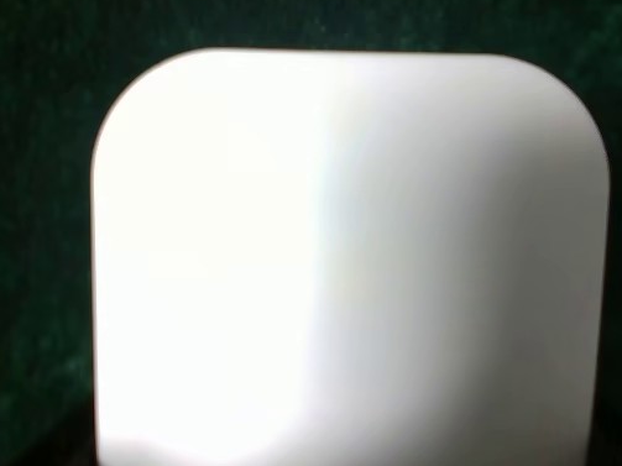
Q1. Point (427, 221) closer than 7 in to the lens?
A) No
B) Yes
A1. B)

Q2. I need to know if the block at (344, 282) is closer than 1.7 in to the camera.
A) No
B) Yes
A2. A)

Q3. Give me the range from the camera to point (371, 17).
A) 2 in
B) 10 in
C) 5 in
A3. C)

